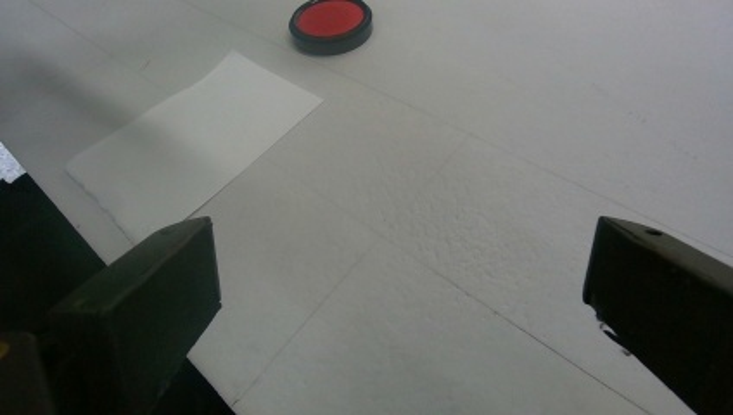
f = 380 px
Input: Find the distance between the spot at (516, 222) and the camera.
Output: I'd say 20.4 cm.
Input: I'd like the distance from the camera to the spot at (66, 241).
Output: Roughly 22.6 cm.
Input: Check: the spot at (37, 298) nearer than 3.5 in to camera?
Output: No.
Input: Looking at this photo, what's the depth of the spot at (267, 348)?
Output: Depth: 18.0 cm.
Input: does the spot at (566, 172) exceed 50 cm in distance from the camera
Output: No.
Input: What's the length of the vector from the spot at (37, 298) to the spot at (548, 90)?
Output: Looks like 33.8 cm.
